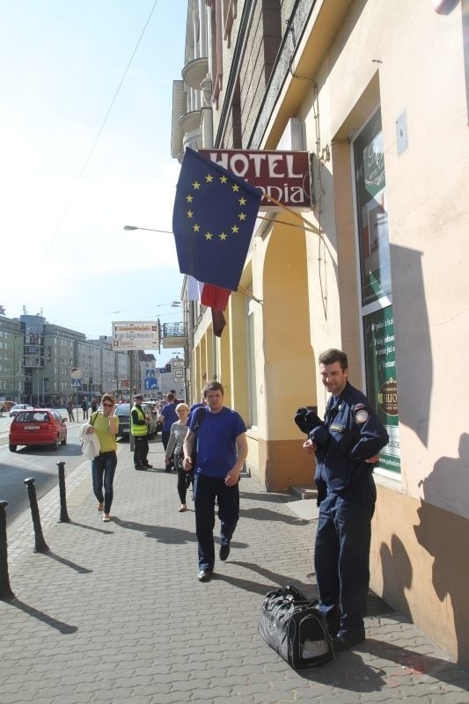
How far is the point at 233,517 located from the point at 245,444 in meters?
0.76

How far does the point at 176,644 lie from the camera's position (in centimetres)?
401

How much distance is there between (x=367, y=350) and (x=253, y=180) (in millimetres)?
2404

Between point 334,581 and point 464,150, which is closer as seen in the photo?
point 464,150

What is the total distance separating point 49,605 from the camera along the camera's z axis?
490 cm

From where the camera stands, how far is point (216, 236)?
586 cm

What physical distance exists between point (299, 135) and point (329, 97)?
42.4 inches

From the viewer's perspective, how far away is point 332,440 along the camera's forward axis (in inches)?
153

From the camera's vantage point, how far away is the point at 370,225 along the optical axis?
5.56 m

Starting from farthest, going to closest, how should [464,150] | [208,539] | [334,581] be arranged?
1. [208,539]
2. [334,581]
3. [464,150]

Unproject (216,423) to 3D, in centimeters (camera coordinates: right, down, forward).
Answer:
(-18, 72, 567)

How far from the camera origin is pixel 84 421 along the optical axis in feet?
148

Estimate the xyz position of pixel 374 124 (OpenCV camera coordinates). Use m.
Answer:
(1.34, -2.17, 5.40)

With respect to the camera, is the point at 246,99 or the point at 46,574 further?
the point at 246,99

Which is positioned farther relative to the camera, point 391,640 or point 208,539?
point 208,539

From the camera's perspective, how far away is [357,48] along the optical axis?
522cm

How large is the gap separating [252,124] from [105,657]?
30.3 ft

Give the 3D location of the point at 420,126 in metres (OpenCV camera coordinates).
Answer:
(1.30, -1.58, 3.96)

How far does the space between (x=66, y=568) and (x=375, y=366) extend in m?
3.83

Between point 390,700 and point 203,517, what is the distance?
263 cm

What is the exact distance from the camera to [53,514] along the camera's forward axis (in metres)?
9.07

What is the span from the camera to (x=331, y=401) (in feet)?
13.7

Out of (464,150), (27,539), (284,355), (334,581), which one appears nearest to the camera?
(464,150)
